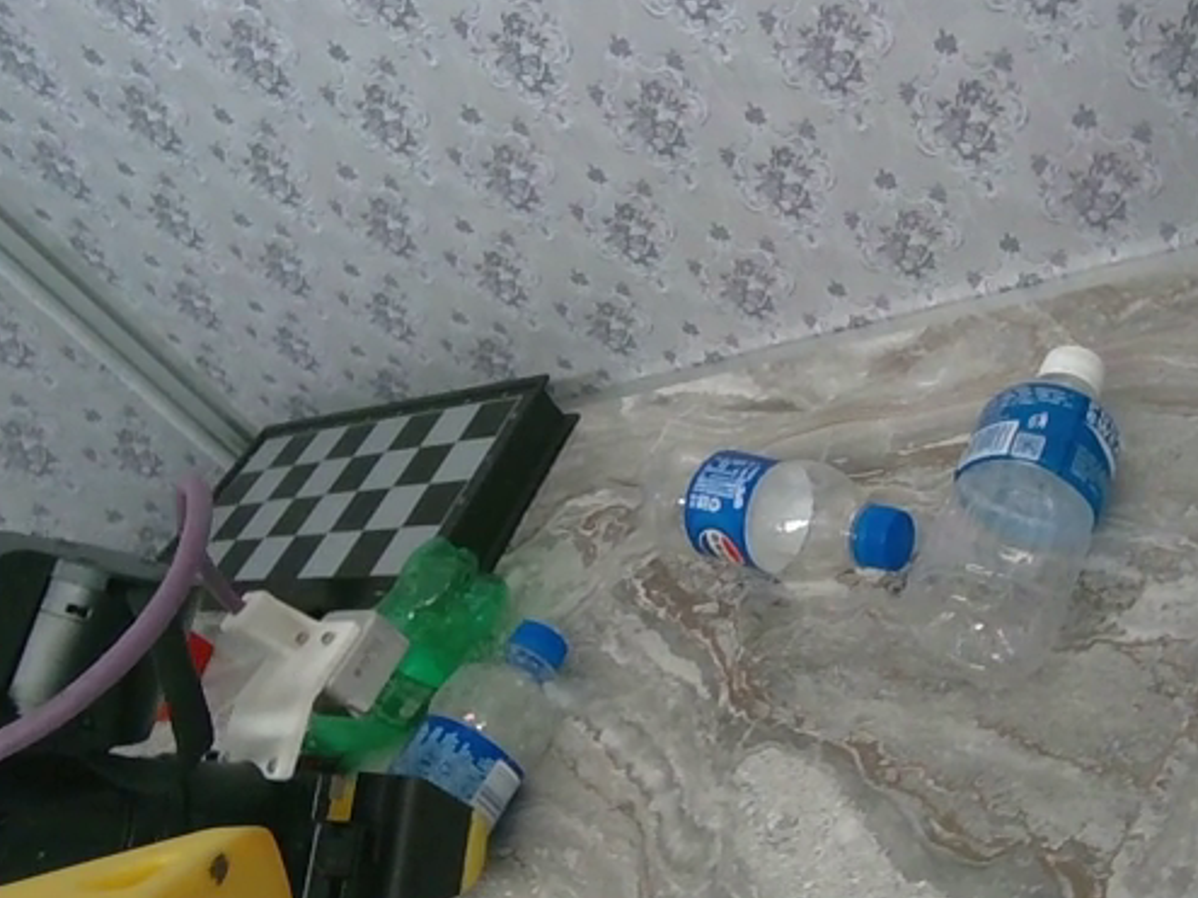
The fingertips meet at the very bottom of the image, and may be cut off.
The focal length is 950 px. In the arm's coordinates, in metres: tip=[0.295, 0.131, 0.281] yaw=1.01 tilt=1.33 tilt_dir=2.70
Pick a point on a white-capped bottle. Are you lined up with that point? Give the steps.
White-capped bottle: pixel (993, 579)
Going straight down, the gripper lands: below the picture
Error right in the picture ≈ 0.010 m
Error up in the picture ≈ 0.218 m
Picture right, in the arm's axes = (cos(yaw), sin(yaw)) = (cos(1.01), sin(1.01)) = (0.532, 0.847)
Picture up, in the arm's axes = (-sin(yaw), cos(yaw)) = (-0.847, 0.532)
Move = error right · picture right + error up · picture up = 0.010 · (0.532, 0.847) + 0.218 · (-0.847, 0.532) = (-0.179, 0.124) m
Target = tip + move = (0.295, 0.131) + (-0.179, 0.124) = (0.116, 0.255) m
Length of the move = √((-0.179)² + 0.124²) = 0.218 m
Lined up (within 0.02 m)? 0.218 ≥ 0.02, so no
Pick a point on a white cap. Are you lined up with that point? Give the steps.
White cap: pixel (1073, 361)
Going straight down, the gripper lands: below the picture
Error right in the picture ≈ 0.074 m
Error up in the picture ≈ 0.329 m
Picture right, in the arm's axes = (cos(yaw), sin(yaw)) = (cos(1.01), sin(1.01)) = (0.532, 0.847)
Picture up, in the arm's axes = (-sin(yaw), cos(yaw)) = (-0.847, 0.532)
Move = error right · picture right + error up · picture up = 0.074 · (0.532, 0.847) + 0.329 · (-0.847, 0.532) = (-0.239, 0.238) m
Target = tip + move = (0.295, 0.131) + (-0.239, 0.238) = (0.056, 0.369) m
Length of the move = √((-0.239)² + 0.238²) = 0.337 m
Lined up (within 0.02 m)? 0.337 ≥ 0.02, so no
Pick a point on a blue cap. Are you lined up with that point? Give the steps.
Blue cap: pixel (879, 531)
Going straight down, the gripper lands: below the picture
Error right in the picture ≈ -0.033 m
Error up in the picture ≈ 0.277 m
Picture right, in the arm's axes = (cos(yaw), sin(yaw)) = (cos(1.01), sin(1.01)) = (0.532, 0.847)
Picture up, in the arm's axes = (-sin(yaw), cos(yaw)) = (-0.847, 0.532)
Move = error right · picture right + error up · picture up = -0.033 · (0.532, 0.847) + 0.277 · (-0.847, 0.532) = (-0.252, 0.119) m
Target = tip + move = (0.295, 0.131) + (-0.252, 0.119) = (0.043, 0.250) m
Length of the move = √((-0.252)² + 0.119²) = 0.279 m
Lined up (within 0.02 m)? 0.279 ≥ 0.02, so no
